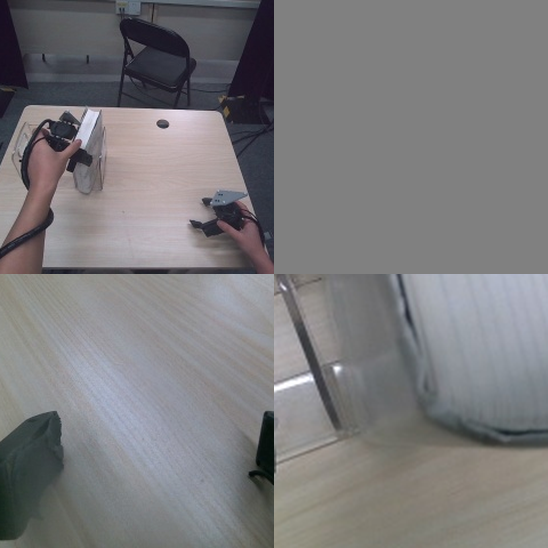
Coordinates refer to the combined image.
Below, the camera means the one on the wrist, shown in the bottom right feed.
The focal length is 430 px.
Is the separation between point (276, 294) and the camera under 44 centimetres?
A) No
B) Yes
B
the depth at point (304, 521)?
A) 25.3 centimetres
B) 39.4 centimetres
A
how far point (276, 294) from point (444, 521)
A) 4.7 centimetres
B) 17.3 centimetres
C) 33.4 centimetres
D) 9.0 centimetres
B
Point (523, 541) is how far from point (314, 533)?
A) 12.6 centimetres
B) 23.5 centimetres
A
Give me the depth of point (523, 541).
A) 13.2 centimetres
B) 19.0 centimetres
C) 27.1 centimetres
C
